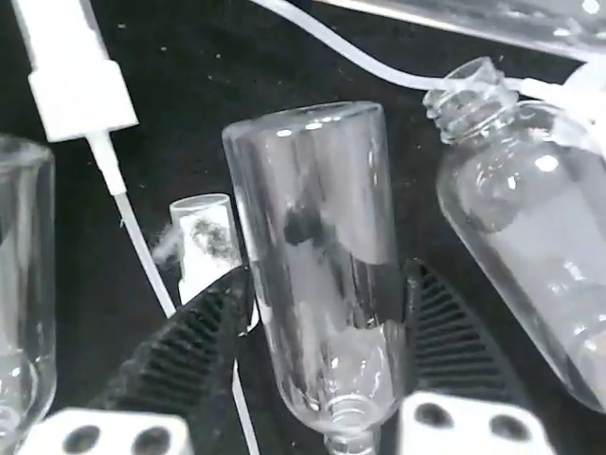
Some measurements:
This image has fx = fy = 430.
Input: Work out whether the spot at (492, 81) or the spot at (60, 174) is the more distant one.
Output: the spot at (60, 174)
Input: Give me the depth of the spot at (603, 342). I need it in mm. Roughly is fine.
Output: 114 millimeters
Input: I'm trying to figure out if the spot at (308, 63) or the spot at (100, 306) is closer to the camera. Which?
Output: the spot at (308, 63)
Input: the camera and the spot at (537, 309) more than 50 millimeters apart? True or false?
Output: true
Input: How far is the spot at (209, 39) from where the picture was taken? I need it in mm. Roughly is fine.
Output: 121 millimeters
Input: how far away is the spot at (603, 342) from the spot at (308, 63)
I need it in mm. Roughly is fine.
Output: 110 millimeters
